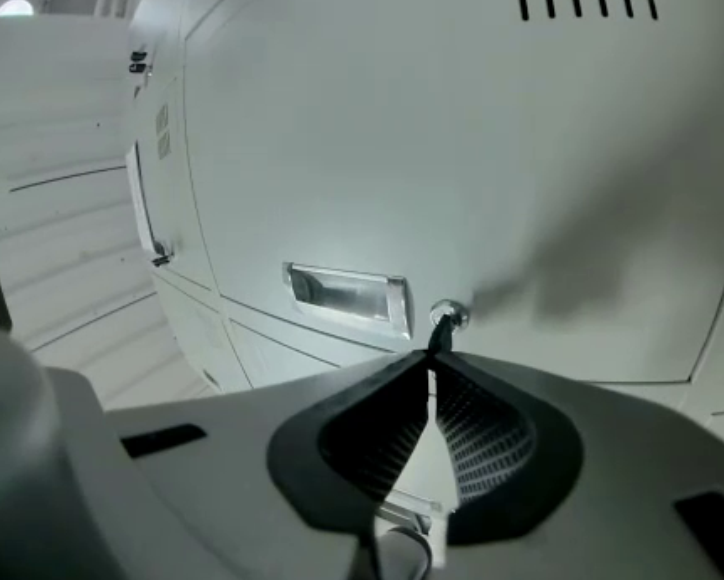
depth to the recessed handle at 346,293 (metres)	0.172
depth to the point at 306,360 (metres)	0.248
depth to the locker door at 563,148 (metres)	0.067
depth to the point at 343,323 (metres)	0.188
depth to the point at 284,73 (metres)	0.127
